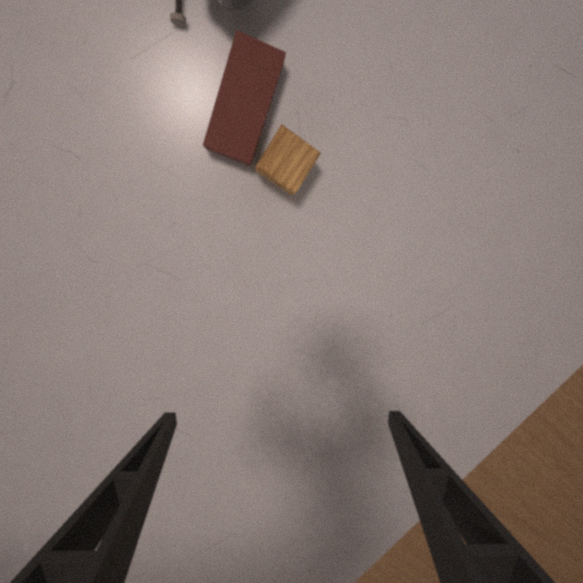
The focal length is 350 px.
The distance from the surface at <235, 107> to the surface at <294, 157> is 6 cm.
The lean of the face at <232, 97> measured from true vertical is 90 deg.
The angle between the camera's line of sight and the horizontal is 75 deg.
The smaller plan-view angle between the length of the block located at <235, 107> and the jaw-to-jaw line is 70 deg.
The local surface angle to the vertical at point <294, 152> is 90 deg.
